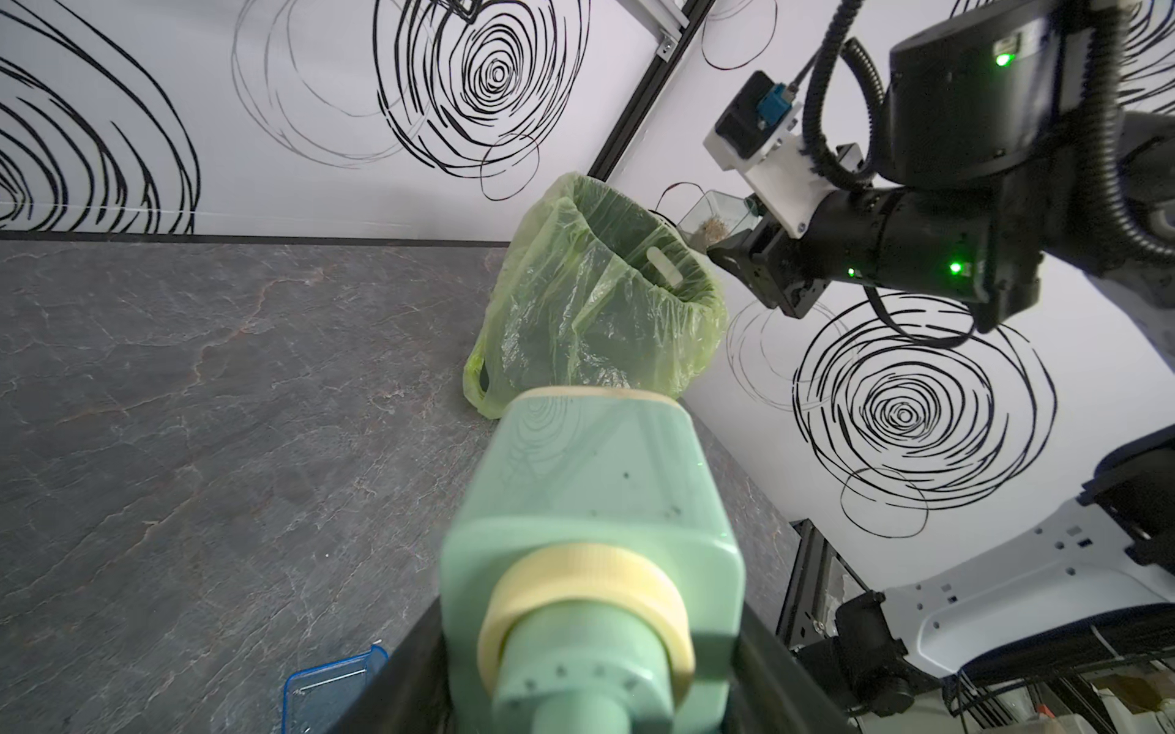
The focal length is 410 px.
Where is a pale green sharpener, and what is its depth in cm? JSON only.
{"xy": [593, 470], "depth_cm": 8.6}
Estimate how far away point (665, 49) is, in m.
0.709
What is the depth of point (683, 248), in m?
0.490
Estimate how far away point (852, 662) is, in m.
0.435
